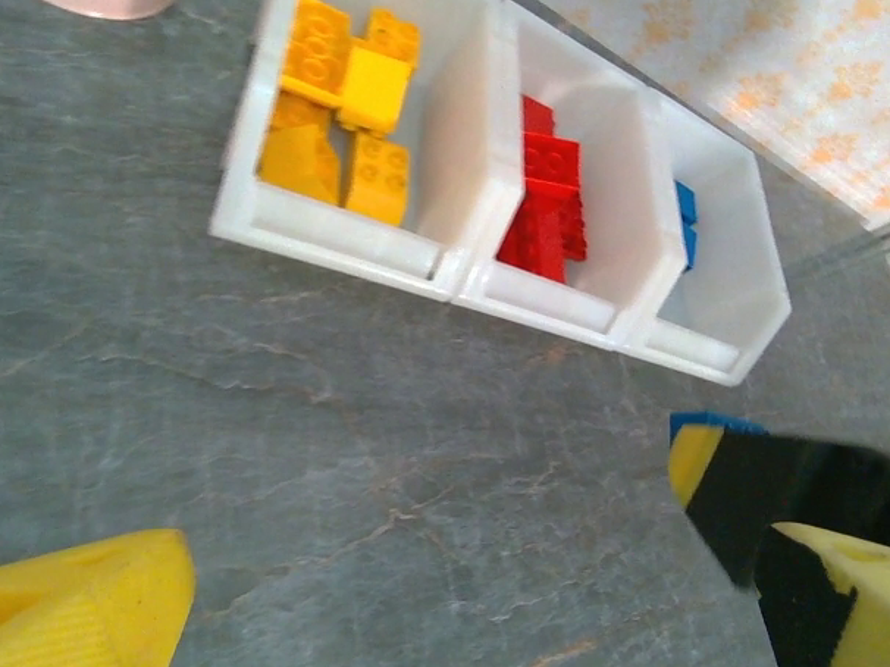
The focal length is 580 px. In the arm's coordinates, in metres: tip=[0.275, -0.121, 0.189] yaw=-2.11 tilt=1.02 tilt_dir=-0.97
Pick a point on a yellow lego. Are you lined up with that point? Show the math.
Yellow lego: pixel (376, 194)
Spot straight below the gripper: (224, 585)
Error right in the picture ≈ 0.041 m
Error up in the picture ≈ 0.193 m
Picture right, in the arm's axes = (cos(yaw), sin(yaw)) = (cos(-2.11), sin(-2.11)) = (-0.513, -0.858)
Picture up, in the arm's axes = (-sin(yaw), cos(yaw)) = (0.858, -0.513)
Move = error right × picture right + error up × picture up = 0.041 × (-0.513, -0.858) + 0.193 × (0.858, -0.513) = (0.145, -0.134) m
Target = tip + move = (0.275, -0.121) + (0.145, -0.134) = (0.420, -0.255) m
Length of the move = √(0.145² + (-0.134)²) = 0.197 m
Lined up (within 0.02 m)? 0.197 ≥ 0.02, so no
